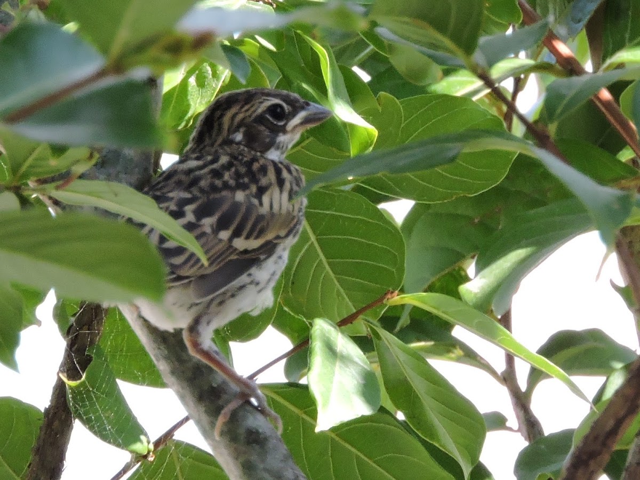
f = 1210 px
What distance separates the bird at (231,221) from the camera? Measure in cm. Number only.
29.1
